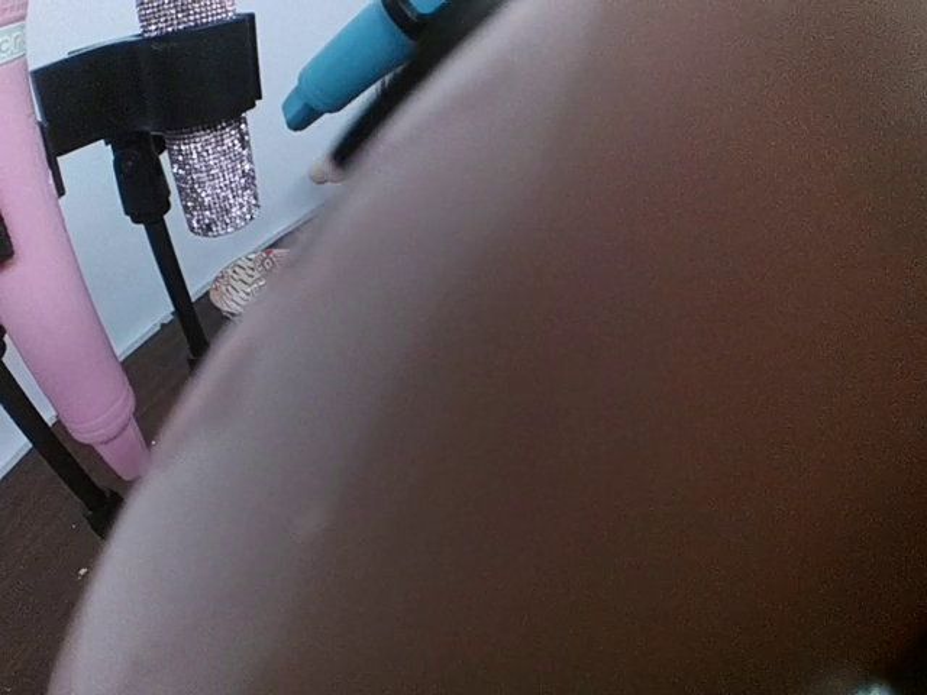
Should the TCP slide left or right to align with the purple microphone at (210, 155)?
My answer: left.

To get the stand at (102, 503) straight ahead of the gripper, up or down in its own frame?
Go down.

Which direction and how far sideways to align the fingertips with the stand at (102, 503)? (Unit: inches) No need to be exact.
Should be 7 inches left.

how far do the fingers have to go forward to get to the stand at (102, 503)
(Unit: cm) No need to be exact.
7 centimetres in the pointing direction.

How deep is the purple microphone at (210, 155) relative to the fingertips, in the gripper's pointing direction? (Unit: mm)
121 millimetres or so.

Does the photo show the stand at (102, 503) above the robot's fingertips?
Yes.

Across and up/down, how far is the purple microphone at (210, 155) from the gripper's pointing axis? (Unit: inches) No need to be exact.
It's 4 inches left and 4 inches up.

